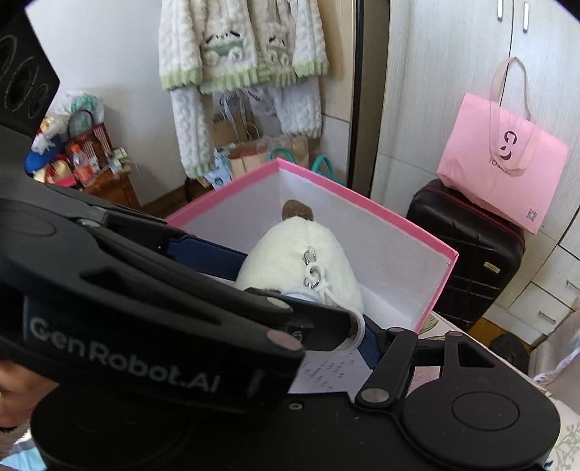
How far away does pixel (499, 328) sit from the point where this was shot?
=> Maybe 86.5 centimetres.
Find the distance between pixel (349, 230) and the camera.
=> Looks like 26.0 centimetres.
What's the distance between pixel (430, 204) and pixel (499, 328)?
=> Close to 71.5 centimetres.
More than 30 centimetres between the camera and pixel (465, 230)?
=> yep
